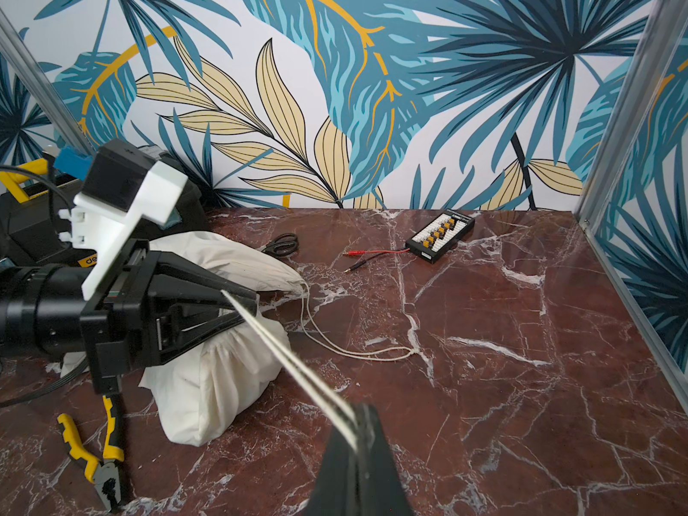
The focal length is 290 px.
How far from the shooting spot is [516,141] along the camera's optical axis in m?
0.564

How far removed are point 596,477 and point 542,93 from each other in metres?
0.545

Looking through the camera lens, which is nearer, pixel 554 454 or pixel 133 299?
pixel 133 299

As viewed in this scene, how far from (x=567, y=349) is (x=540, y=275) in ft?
0.445

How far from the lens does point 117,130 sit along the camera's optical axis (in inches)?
29.68

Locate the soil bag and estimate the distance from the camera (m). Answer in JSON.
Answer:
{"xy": [217, 384], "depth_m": 0.321}

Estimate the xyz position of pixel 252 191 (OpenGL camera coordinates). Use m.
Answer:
(-0.241, 0.165, -0.776)

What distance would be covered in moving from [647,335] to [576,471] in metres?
0.261

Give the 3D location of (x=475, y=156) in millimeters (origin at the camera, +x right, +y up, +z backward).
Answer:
(280, 200, -598)

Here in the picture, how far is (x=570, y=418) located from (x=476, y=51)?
1.770ft

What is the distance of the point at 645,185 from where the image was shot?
46.0 cm

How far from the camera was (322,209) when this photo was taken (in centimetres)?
74.6

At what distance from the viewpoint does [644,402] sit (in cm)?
32.9

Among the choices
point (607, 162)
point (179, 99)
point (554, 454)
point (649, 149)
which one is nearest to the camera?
point (554, 454)

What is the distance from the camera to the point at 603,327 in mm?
400

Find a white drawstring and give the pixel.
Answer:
(290, 357)

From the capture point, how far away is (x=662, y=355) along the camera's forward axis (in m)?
0.406

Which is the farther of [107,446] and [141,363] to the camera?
[107,446]

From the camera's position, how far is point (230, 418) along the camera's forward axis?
1.122 ft
